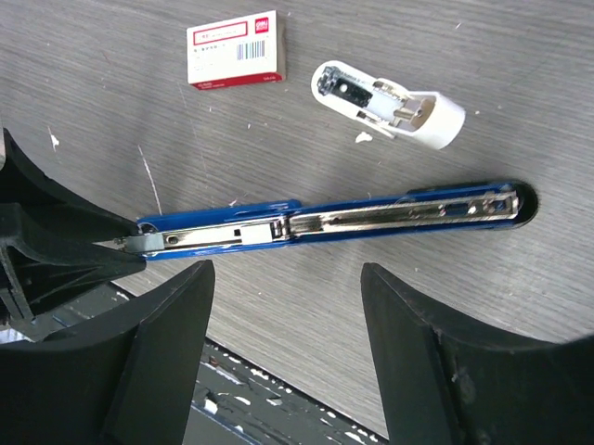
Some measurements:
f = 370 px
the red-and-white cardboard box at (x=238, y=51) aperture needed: 4 centimetres
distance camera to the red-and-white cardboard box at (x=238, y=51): 24 centimetres
